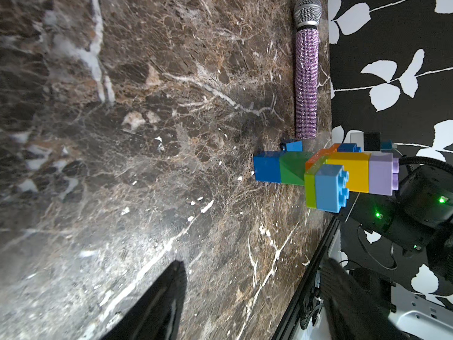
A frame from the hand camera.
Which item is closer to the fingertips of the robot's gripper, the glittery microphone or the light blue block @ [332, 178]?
the light blue block
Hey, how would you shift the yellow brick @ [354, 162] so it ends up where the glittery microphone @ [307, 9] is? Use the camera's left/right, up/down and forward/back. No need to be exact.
left 5 mm, up 240 mm, forward 149 mm
